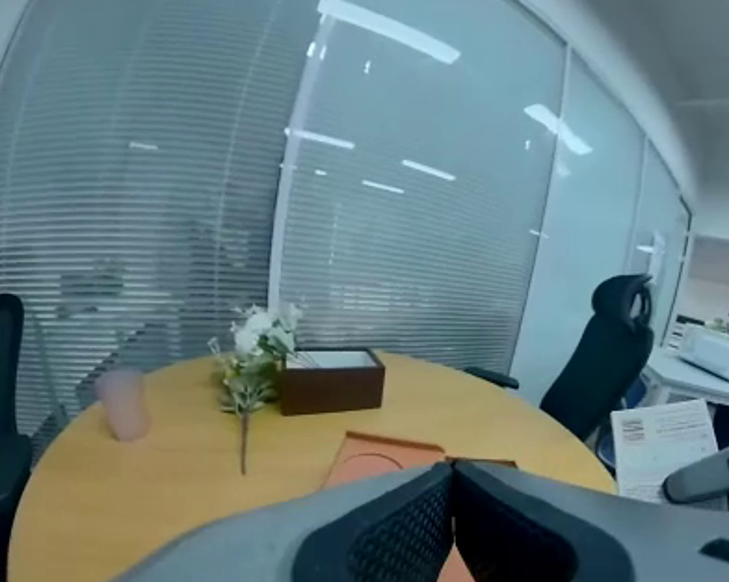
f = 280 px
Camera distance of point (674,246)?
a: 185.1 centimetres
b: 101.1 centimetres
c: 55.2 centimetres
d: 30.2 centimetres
a: 185.1 centimetres
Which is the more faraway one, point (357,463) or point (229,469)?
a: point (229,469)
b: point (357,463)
a: point (229,469)
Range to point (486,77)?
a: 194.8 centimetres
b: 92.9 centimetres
b: 92.9 centimetres
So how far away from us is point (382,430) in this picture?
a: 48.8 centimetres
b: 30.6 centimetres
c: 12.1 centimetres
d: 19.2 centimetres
a: 48.8 centimetres
